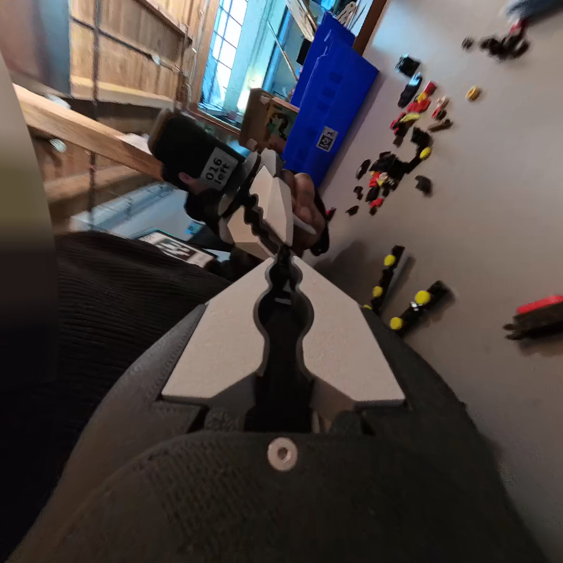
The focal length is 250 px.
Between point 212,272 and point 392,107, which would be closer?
point 392,107

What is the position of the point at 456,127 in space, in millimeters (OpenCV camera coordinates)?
(128, -113, 182)

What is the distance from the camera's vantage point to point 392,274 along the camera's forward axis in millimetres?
180

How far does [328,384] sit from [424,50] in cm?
39.2

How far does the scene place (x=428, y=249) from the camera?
165 mm

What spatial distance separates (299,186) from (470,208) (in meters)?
0.144

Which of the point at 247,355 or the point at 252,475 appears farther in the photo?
the point at 247,355

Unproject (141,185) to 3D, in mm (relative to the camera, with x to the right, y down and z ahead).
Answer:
(-2620, -1813, 4743)

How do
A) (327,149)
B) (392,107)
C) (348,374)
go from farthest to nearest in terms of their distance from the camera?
(327,149) > (392,107) > (348,374)

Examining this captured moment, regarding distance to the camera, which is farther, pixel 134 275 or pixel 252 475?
pixel 134 275

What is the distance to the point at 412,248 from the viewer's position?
0.181 meters

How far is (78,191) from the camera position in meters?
3.498

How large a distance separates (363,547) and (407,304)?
0.146 metres

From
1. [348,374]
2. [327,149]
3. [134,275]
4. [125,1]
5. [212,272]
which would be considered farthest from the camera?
[125,1]

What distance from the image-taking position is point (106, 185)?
3998mm

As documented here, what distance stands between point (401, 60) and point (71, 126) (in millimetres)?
2420

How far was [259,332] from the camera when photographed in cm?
8.3

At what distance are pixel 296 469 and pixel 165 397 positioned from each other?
3.7 centimetres

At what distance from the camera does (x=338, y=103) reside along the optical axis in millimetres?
467

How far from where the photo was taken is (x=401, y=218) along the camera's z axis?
8.18 inches

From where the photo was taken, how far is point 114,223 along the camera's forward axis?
159.46 inches

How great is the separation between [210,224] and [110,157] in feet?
5.365

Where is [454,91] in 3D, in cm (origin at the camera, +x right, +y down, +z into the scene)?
(14.0, -15.4, 20.1)
